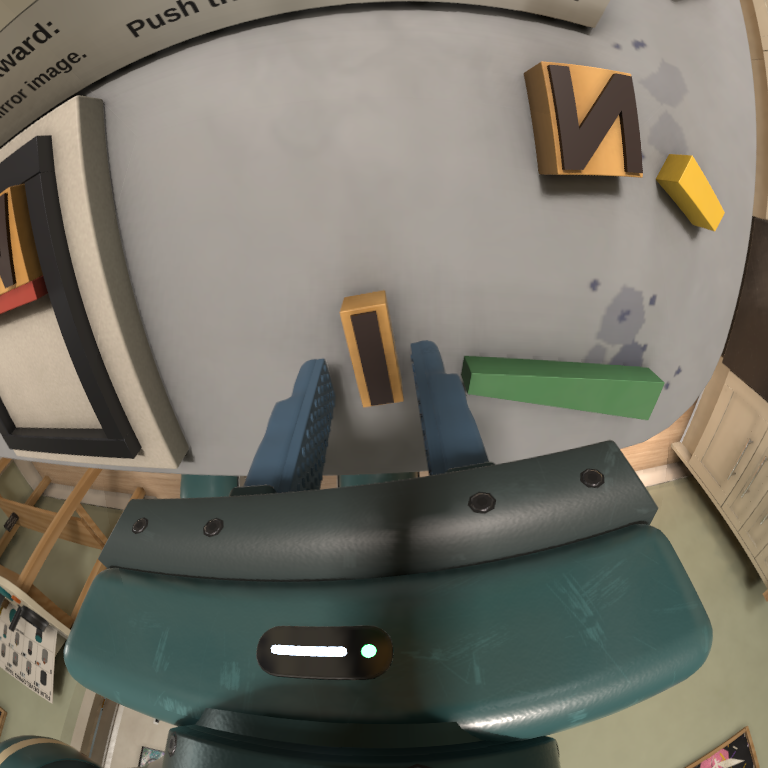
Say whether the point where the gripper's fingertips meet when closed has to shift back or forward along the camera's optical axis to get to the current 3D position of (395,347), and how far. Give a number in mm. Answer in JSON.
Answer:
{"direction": "forward", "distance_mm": 25}

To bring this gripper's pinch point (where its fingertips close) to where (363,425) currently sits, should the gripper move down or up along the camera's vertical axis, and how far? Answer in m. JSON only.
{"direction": "down", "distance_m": 0.029}

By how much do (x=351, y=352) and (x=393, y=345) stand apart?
0.019m

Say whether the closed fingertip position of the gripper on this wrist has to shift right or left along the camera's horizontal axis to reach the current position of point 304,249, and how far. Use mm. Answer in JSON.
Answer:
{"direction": "left", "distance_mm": 31}

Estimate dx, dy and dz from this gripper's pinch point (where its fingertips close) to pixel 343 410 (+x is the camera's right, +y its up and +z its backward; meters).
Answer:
(-0.017, -0.020, -0.050)

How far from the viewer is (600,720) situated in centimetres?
60.3

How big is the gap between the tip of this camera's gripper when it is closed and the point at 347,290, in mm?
43

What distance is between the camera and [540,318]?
17.5 cm

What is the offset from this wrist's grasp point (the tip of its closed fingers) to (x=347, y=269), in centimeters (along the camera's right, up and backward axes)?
(-1.2, 4.7, -1.0)

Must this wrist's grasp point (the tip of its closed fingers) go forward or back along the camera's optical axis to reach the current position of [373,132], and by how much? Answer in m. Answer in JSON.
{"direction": "back", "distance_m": 0.023}

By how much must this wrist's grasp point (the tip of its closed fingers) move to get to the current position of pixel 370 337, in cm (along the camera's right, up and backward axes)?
(-0.1, 1.4, -0.2)

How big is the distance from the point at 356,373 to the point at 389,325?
0.091ft

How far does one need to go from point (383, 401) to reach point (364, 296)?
0.050 meters

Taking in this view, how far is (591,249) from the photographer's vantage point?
0.155 m

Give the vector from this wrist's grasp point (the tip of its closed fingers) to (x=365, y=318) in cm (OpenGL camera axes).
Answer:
(-0.2, 2.2, 0.2)

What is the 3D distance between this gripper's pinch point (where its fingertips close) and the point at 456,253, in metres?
0.067

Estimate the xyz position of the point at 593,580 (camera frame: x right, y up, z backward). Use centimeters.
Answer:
(2.9, -2.7, -4.0)

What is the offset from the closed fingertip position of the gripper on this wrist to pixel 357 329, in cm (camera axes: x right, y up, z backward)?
(-0.6, 1.7, 0.0)

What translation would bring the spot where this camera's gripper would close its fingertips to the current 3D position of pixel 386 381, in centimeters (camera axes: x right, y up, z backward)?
(0.6, -0.4, -1.4)

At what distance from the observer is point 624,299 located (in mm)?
168
